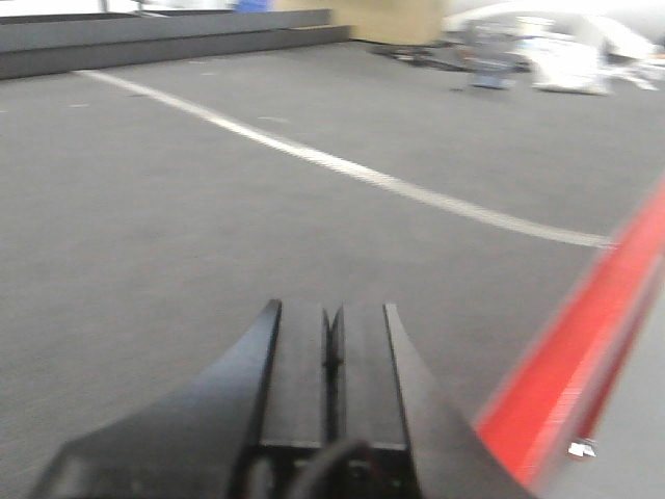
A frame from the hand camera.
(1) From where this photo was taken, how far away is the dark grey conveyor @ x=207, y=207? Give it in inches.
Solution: 18.0
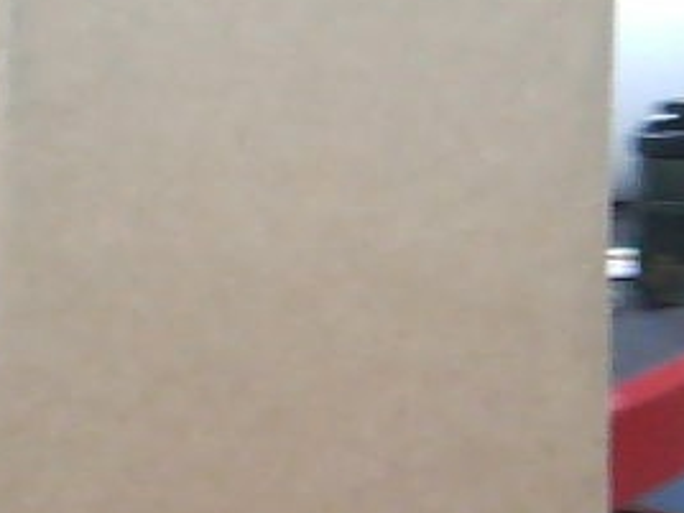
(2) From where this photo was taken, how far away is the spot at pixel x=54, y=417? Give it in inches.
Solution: 3.7
